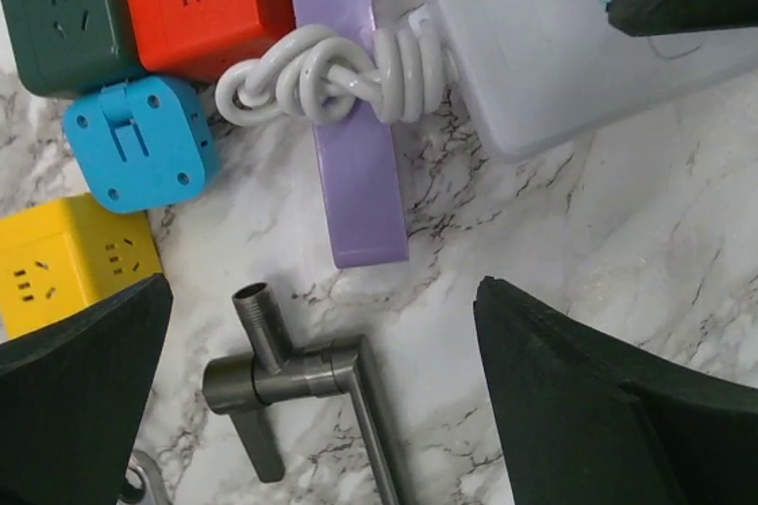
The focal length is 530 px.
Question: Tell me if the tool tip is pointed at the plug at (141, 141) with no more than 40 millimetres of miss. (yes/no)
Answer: no

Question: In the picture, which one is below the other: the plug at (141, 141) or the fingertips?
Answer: the fingertips

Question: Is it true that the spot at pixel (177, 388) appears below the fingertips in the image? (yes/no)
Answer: yes

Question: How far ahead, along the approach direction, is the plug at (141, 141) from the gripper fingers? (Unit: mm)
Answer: 103

